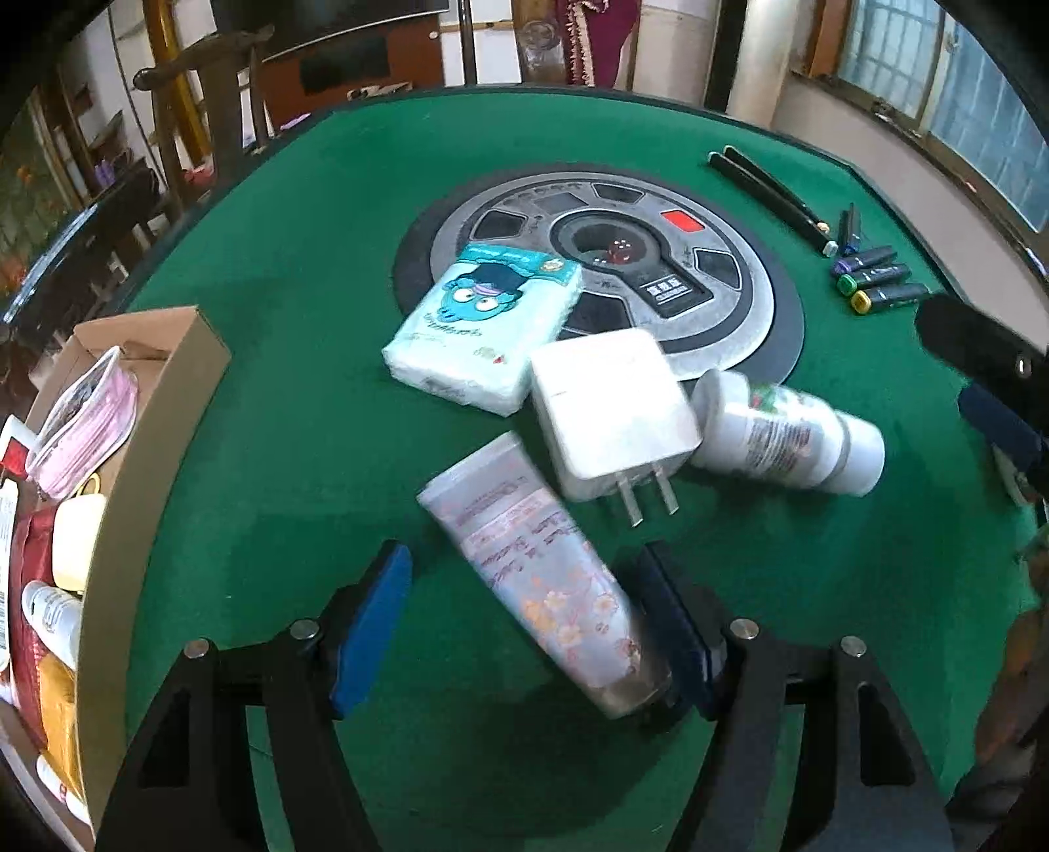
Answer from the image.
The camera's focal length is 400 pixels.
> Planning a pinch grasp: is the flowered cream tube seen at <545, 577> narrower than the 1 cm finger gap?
no
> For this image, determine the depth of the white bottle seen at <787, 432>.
10.7 cm
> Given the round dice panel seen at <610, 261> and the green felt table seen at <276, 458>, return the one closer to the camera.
the green felt table
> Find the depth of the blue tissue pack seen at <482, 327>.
14.2 cm
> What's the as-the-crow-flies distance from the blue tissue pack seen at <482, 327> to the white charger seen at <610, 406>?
5.5 cm
